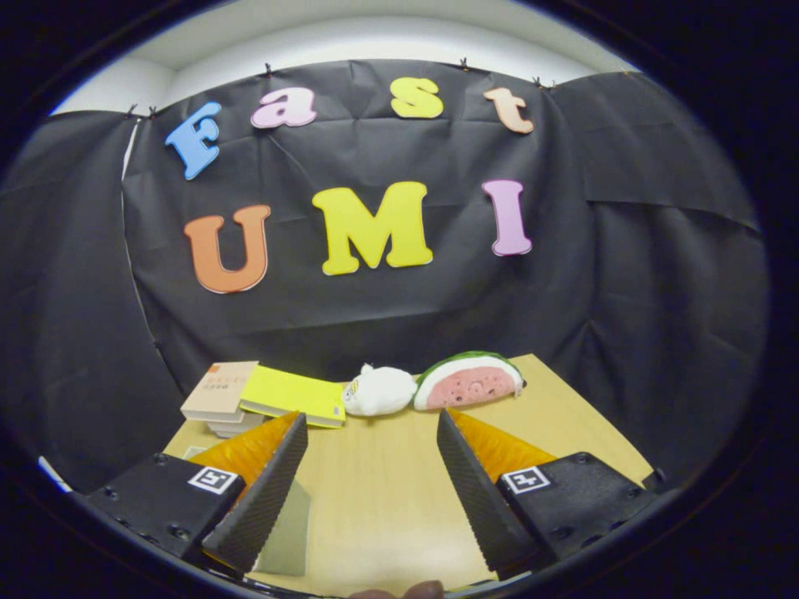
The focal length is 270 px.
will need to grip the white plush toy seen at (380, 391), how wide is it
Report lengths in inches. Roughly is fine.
7 in

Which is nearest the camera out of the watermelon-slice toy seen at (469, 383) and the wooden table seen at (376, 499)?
The wooden table

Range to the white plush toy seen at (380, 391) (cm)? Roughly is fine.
60 cm

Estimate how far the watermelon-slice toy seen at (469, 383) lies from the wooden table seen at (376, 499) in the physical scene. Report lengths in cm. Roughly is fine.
36 cm

